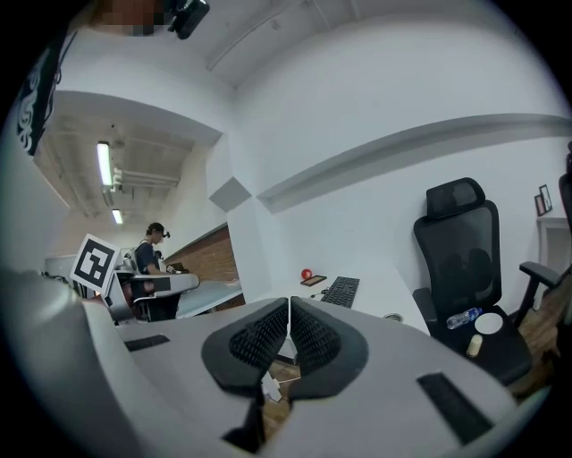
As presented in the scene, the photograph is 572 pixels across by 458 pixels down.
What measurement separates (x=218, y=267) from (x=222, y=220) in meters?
0.81

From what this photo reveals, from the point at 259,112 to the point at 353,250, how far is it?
1.45m

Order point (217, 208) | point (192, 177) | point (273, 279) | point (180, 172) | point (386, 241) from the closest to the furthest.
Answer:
point (386, 241)
point (273, 279)
point (217, 208)
point (192, 177)
point (180, 172)

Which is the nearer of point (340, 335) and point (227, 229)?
point (340, 335)

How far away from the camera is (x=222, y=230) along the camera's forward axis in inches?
68.23

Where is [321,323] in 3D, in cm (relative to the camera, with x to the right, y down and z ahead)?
(2.0, 5.6, 6.9)

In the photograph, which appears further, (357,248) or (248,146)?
(248,146)

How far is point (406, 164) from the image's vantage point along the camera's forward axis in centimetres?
63.4

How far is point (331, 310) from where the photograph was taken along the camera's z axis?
82 millimetres

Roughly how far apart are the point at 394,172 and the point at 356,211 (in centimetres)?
35.8

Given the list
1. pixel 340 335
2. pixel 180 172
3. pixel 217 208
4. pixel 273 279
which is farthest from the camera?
pixel 180 172

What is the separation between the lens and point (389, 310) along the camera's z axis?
36.5cm

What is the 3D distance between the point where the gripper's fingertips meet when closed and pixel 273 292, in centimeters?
87.6

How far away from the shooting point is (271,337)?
0.261 feet

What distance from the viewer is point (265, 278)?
3.380 ft

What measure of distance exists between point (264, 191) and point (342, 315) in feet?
3.46

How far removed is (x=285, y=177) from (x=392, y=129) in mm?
736

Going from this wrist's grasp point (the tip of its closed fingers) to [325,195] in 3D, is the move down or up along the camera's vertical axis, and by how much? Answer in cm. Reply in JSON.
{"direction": "up", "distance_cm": 29.2}

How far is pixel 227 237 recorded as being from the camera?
168.9cm

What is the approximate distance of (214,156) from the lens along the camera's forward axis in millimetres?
1113

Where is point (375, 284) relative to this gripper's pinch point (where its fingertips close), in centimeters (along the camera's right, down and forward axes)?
(46.1, 23.2, 48.8)

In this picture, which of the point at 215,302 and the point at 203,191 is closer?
the point at 215,302

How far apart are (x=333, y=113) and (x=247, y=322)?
42.17 inches

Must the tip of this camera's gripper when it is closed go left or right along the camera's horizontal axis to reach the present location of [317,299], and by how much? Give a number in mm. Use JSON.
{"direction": "right", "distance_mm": 160}

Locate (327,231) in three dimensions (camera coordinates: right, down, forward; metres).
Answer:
(0.289, 0.019, 0.947)

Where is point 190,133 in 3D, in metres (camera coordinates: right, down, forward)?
(-0.912, -0.897, 0.959)

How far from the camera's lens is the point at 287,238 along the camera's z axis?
1132 mm
